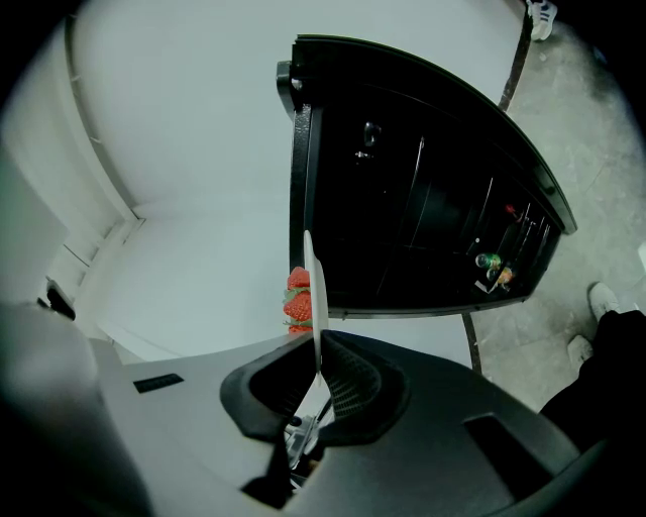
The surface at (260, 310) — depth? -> 0.667 m
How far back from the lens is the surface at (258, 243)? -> 0.855 m
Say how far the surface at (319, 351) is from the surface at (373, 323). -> 0.679 m
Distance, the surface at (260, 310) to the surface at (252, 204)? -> 0.652 m
